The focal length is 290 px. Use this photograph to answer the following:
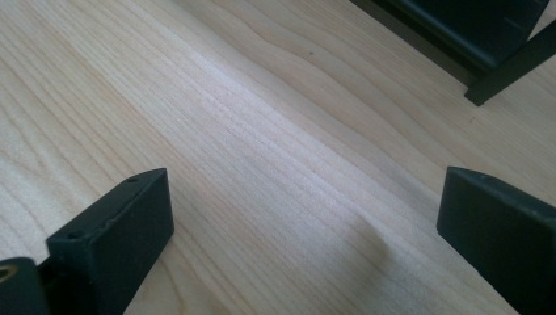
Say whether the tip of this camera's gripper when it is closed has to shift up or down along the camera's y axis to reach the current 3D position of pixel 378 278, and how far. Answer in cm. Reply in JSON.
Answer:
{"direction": "down", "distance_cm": 4.2}

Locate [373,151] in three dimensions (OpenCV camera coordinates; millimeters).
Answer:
(46, -3, 137)

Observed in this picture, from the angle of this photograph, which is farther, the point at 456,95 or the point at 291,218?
the point at 456,95

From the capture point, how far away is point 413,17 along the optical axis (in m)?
0.166

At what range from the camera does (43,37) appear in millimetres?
129

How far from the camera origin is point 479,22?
167mm

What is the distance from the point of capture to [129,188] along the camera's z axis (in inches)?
2.84

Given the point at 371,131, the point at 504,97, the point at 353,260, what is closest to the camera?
the point at 353,260

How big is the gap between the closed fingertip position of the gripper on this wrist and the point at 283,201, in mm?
14

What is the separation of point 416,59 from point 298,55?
75 mm

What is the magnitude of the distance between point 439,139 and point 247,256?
0.114m

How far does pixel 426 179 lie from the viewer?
136 millimetres

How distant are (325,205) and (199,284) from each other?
0.058m

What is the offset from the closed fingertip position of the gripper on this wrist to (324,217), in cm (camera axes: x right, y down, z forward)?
(1.1, 1.8, 0.6)

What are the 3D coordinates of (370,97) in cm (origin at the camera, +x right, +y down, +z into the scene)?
(4.9, -3.2, 15.1)

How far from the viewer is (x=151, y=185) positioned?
0.243 feet

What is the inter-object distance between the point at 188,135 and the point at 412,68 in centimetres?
13.3

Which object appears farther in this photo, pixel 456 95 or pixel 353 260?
pixel 456 95

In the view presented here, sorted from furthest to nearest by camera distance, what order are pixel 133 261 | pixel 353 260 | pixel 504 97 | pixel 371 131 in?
pixel 504 97
pixel 371 131
pixel 353 260
pixel 133 261

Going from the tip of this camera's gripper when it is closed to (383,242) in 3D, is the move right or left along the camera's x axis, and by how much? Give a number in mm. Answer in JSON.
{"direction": "right", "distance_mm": 36}

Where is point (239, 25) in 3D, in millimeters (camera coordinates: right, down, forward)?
(-21, -72, 155)

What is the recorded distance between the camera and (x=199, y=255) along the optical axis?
104 mm

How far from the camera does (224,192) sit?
0.378ft

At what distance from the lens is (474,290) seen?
11.8cm

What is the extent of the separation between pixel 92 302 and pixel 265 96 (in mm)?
105

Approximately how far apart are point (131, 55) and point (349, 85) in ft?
0.357
